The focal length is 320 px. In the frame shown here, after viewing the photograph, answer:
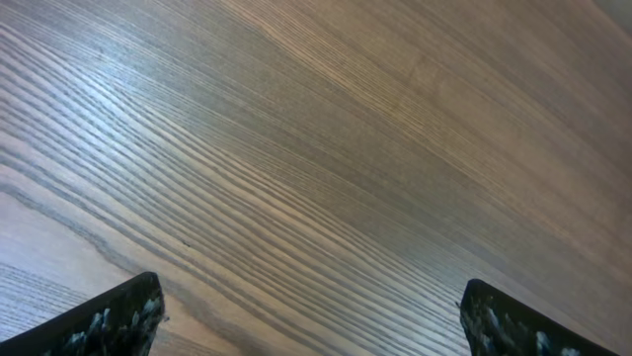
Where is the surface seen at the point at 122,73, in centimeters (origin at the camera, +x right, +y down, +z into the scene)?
(-16.7, -9.0, 27.3)

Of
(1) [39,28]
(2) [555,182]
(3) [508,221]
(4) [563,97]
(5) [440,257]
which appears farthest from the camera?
(4) [563,97]

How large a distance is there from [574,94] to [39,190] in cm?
63.2

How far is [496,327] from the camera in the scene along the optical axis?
0.257 feet

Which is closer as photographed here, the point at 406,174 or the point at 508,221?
the point at 406,174

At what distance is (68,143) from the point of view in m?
0.253

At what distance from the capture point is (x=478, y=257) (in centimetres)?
36.2

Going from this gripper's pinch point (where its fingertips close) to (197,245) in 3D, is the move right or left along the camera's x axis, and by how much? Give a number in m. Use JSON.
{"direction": "left", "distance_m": 0.100}

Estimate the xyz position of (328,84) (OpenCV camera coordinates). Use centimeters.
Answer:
(1.2, -9.8, 33.3)

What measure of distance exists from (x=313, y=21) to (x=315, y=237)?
0.225 metres

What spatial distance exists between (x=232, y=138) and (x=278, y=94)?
64 millimetres

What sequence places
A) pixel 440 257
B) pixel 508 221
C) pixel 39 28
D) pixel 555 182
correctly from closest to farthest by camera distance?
pixel 39 28
pixel 440 257
pixel 508 221
pixel 555 182

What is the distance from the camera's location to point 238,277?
0.915 feet

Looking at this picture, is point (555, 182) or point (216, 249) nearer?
point (216, 249)

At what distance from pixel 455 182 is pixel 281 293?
228 millimetres

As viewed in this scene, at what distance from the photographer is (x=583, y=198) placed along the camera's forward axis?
1.412ft

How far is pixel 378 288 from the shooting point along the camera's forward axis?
0.319 m

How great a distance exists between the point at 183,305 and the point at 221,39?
9.51 inches

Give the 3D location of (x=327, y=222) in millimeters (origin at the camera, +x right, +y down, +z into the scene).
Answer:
(10, 43, 311)

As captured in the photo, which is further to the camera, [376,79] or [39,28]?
[376,79]

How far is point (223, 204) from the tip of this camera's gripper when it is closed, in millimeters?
206

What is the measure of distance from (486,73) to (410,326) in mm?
319

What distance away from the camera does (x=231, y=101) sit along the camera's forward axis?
299mm

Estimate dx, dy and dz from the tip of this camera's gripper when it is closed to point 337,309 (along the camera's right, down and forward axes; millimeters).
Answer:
(20, 89, 207)

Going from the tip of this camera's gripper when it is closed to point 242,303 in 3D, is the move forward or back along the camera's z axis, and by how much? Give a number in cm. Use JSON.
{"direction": "forward", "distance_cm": 18.2}

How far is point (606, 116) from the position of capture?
0.470 meters

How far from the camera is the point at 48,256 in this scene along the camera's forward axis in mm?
239
